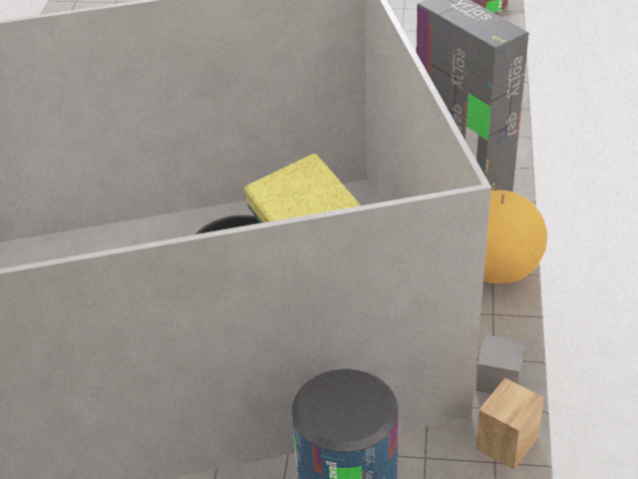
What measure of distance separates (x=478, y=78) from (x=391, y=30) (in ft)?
0.317

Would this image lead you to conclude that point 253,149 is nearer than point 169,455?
No

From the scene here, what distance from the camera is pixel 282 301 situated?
2.249ft

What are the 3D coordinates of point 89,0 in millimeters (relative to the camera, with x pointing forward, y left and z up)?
(1315, 281, 292)

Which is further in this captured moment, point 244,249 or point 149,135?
point 149,135

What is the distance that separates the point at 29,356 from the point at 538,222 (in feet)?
1.398

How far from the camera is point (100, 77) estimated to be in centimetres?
88.9

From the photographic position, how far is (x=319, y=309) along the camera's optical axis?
698mm

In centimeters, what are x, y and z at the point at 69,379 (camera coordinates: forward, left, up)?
(68.8, 16.0, -9.0)

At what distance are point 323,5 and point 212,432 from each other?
366 millimetres

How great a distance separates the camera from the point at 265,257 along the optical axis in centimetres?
65.8

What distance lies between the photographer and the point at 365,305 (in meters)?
0.705

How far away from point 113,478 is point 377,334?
216 mm

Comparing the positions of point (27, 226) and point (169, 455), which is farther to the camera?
point (27, 226)

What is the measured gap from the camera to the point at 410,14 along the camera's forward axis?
4.131 ft

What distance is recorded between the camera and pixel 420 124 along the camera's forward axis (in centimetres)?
78.9

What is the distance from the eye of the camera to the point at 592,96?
8.531 ft

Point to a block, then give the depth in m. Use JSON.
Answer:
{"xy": [498, 362], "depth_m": 0.806}
